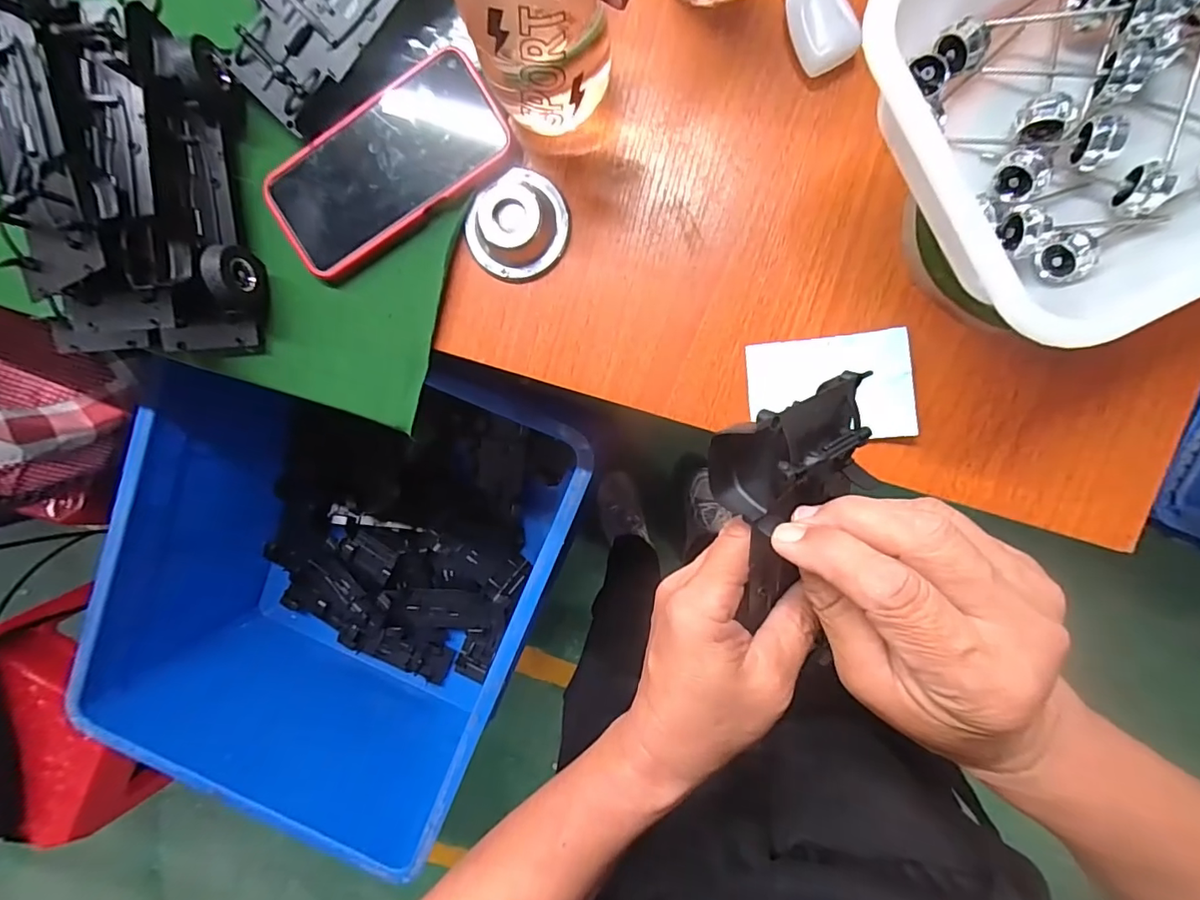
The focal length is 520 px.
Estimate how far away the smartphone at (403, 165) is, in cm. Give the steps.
Edge pixels: (286, 238), (493, 97)
Actual size across the line of sight ≈ 16.6 cm
Apparent size = √((493 − 286)² + (238 − 97)²) = 250 px
Depth = focal length × actual size ÷ apparent size = 520 × 16.6 ÷ 250 = 34.5 cm
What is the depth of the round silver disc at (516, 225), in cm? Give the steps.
Edge pixels: (516, 167), (516, 283)
Actual size across the line of sight ≈ 7.8 cm
Apparent size = 283 − 167 = 116 px
Depth = focal length × actual size ÷ apparent size = 520 × 7.8 ÷ 116 = 35.0 cm
